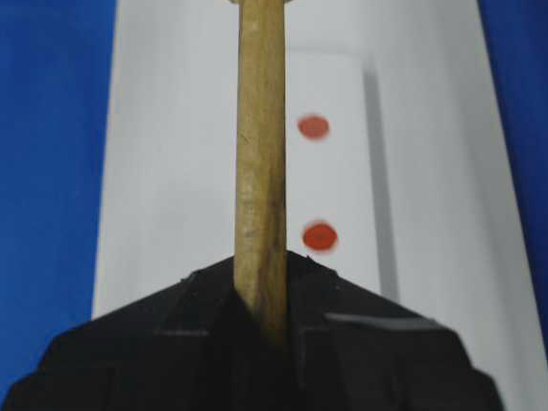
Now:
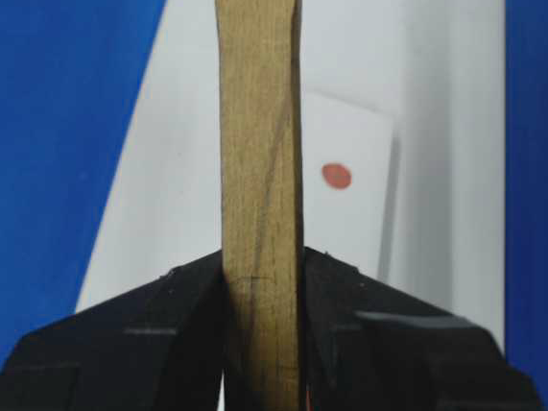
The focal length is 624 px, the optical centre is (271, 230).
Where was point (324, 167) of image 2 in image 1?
[300, 121]
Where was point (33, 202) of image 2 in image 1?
[35, 221]
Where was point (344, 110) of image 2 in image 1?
[310, 62]
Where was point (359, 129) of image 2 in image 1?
[328, 76]
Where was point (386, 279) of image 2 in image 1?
[387, 216]
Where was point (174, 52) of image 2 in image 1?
[138, 51]
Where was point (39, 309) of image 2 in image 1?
[59, 317]
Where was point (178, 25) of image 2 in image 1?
[136, 25]
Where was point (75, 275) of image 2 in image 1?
[85, 279]
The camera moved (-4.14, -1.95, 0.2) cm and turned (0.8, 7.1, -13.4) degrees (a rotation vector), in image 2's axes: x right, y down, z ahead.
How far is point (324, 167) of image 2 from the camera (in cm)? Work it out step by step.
Same point in image 1: (300, 121)
Lens distortion: small
Corrected for the turn = (300, 121) rotated by (-0.8, -7.1, 13.4) degrees = (247, 131)
Parallax in x = 247 - 324 = -77 px
Pixels from centre = 247 - 271 = -24 px
Depth = (focal length * move right - pixels from centre * move ahead) / parallax = (624 * (-4.14) - (-24) * 0.2) / (-77) = (-2583.36 - (-4.8)) / (-77) = -2578.56 / (-77) = 33.5 cm
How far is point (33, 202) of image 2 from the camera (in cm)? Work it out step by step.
Same point in image 1: (35, 221)
Lens distortion: small
Corrected for the turn = (35, 221) rotated by (-0.8, -7.1, 13.4) degrees = (-49, 163)
Parallax in x = -49 - 33 = -82 px
Pixels from centre = -49 - 271 = -320 px
Depth = (focal length * move right - pixels from centre * move ahead) / parallax = (624 * (-4.14) - (-320) * 0.2) / (-82) = (-2583.36 - (-64)) / (-82) = -2519.36 / (-82) = 30.7 cm
